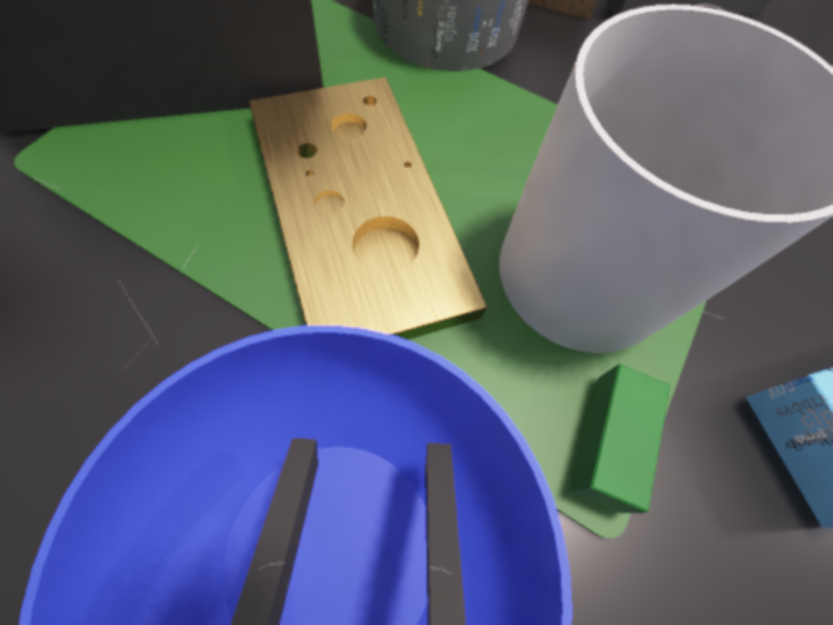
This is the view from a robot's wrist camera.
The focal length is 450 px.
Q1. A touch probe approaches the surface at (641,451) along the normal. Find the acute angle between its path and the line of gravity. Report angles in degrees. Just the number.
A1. 0

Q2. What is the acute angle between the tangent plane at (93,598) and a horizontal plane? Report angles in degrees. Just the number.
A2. 74

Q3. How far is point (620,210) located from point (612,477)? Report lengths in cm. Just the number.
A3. 10.0

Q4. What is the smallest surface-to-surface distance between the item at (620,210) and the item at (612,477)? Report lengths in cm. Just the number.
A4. 1.2

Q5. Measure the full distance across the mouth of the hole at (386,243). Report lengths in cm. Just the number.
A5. 3.3

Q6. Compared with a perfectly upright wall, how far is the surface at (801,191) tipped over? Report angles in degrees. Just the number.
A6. 0

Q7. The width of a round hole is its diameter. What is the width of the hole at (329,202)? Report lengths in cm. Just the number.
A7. 1.5

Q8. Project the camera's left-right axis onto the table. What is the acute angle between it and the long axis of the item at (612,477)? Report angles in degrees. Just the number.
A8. 67

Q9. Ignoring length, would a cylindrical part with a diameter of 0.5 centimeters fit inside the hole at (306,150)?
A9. Yes.

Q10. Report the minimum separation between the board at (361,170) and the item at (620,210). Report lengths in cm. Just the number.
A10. 1.7

